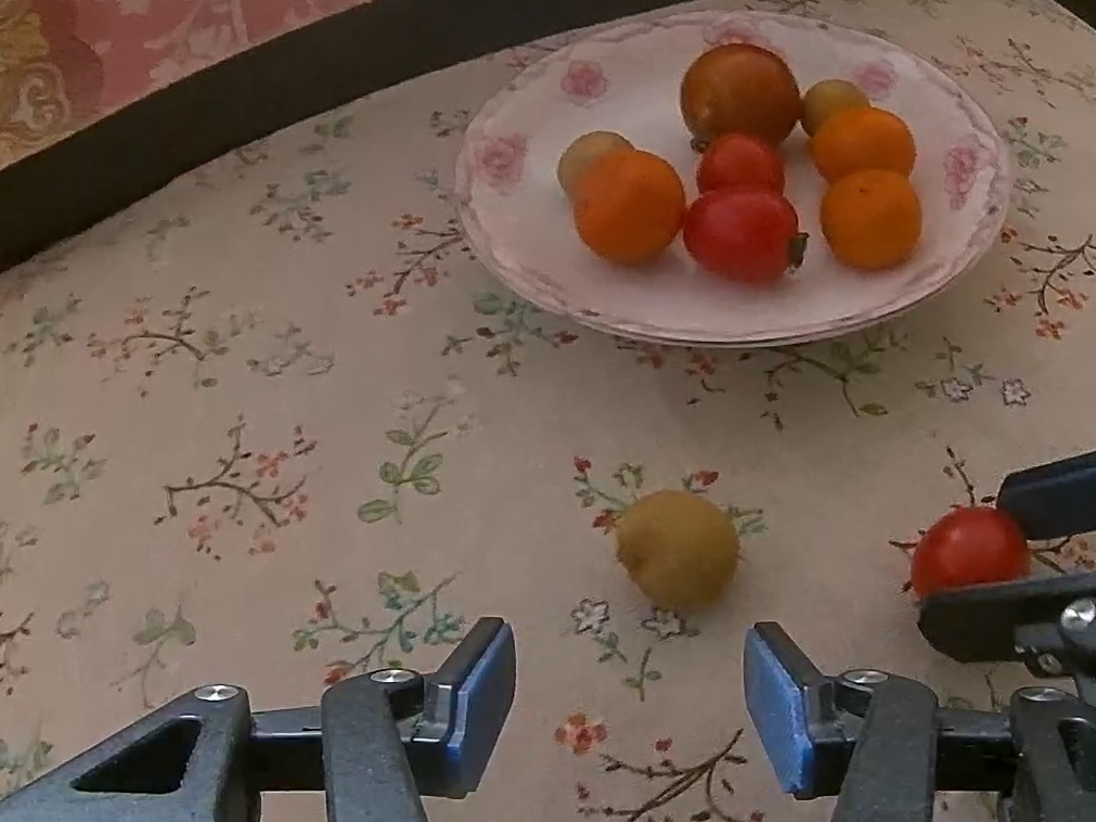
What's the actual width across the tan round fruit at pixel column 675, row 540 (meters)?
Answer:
0.027 m wide.
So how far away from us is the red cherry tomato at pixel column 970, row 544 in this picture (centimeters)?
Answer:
16.9 cm, roughly.
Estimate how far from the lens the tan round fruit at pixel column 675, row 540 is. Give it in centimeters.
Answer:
18.3 cm.
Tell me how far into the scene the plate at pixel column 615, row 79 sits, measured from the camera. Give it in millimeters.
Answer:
The depth is 297 mm.
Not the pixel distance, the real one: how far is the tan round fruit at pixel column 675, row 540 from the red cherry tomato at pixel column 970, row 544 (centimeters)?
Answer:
Roughly 6.7 cm in a straight line.
